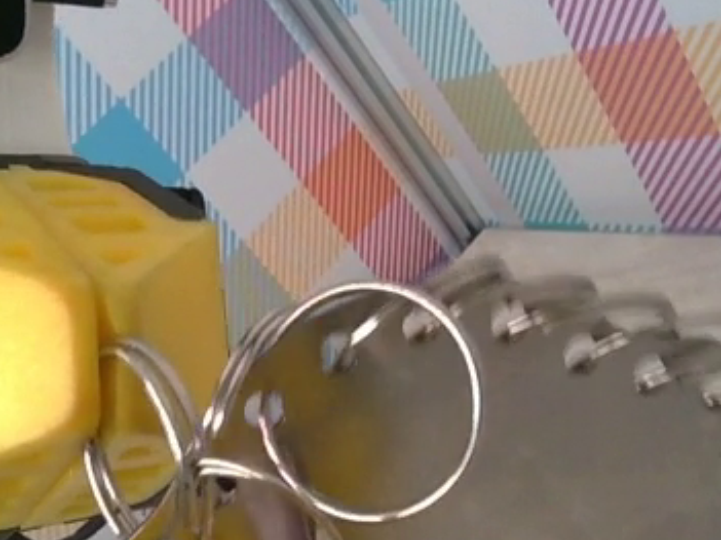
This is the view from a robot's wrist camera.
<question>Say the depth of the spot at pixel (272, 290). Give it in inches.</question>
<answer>32.4 in</answer>
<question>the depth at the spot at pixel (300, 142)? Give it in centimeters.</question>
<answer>83.1 cm</answer>
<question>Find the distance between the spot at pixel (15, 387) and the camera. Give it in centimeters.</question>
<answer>7.6 cm</answer>
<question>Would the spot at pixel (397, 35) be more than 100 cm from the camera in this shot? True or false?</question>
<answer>False</answer>
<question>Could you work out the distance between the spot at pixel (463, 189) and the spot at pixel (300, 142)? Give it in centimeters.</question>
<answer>18.9 cm</answer>
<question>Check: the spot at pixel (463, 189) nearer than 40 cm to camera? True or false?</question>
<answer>False</answer>
